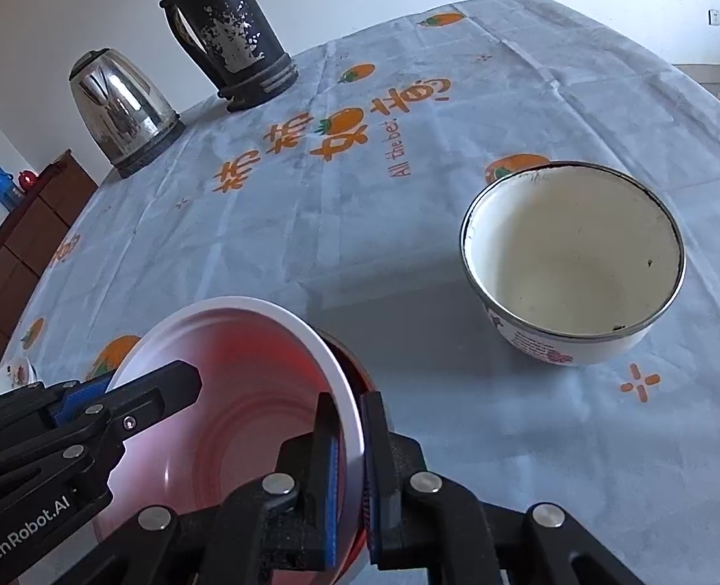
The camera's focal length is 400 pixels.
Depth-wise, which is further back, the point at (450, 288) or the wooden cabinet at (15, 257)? The wooden cabinet at (15, 257), it's more distant.
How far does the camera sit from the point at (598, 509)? It's roughly 12.5 centimetres from the lens.
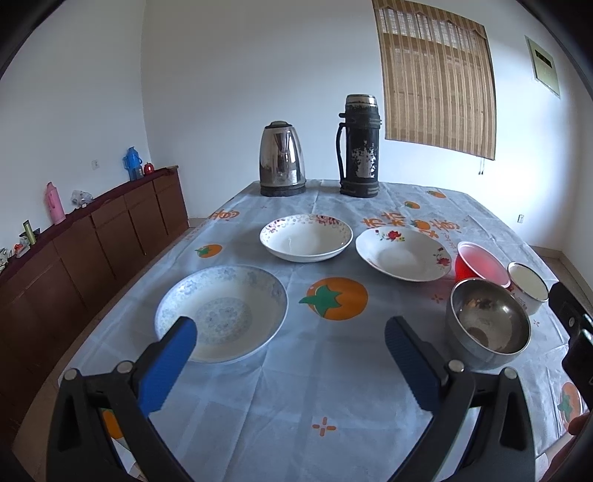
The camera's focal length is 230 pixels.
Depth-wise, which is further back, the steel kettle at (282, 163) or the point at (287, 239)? The steel kettle at (282, 163), it's more distant.
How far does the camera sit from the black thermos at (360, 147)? It's roughly 60.3 centimetres from the lens.
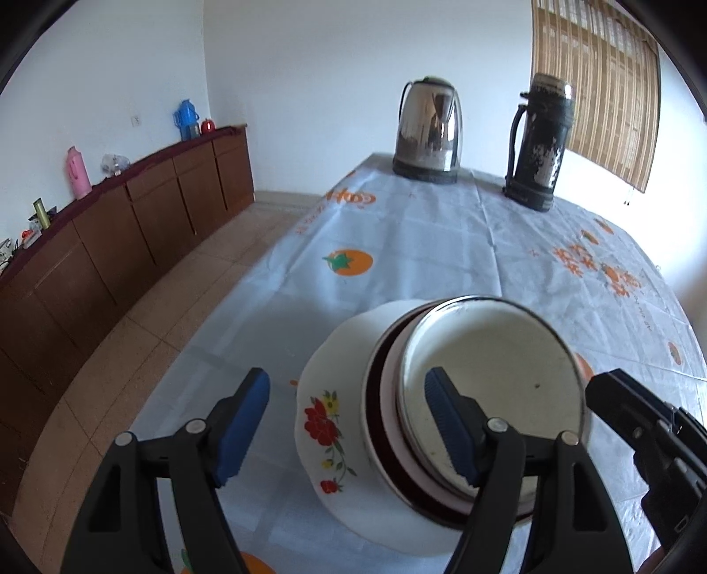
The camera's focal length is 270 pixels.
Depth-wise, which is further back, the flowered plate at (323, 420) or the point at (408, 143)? The point at (408, 143), it's more distant.
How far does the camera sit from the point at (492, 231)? It's roughly 38.5 centimetres from the lens.
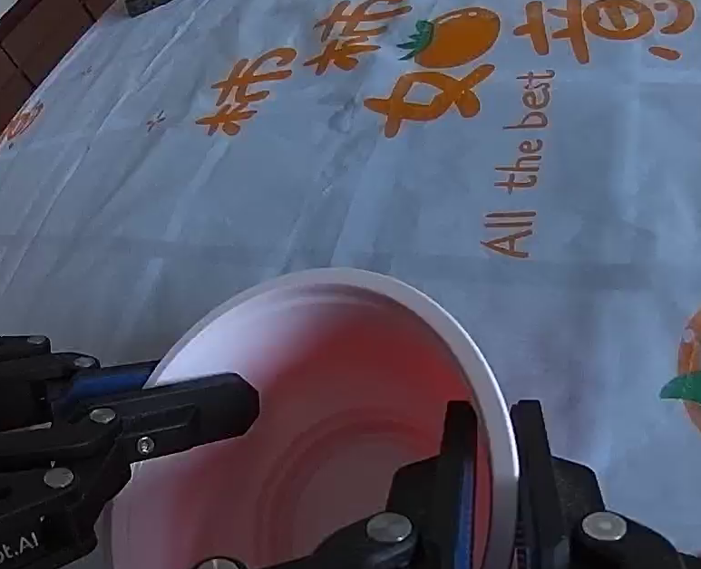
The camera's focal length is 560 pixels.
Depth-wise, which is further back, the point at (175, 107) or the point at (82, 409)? The point at (175, 107), it's more distant.
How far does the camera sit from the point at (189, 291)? It's roughly 24.7 centimetres from the lens.
